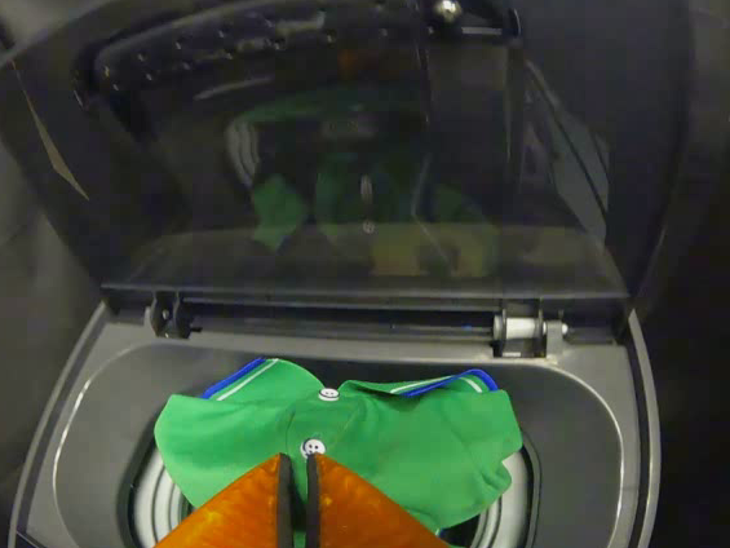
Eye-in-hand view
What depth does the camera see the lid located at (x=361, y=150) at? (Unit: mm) 207 millimeters
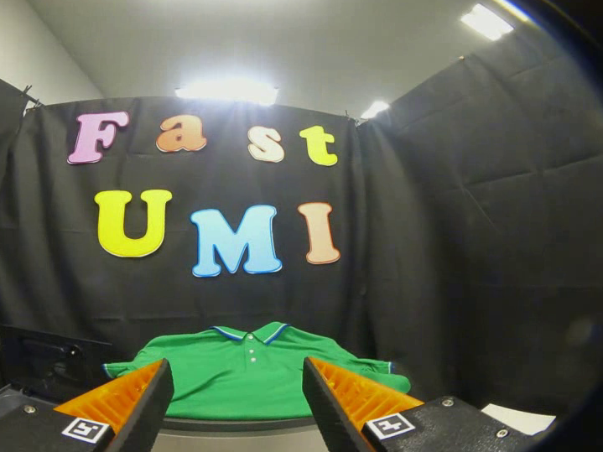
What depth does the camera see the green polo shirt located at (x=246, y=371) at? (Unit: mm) 356 millimeters
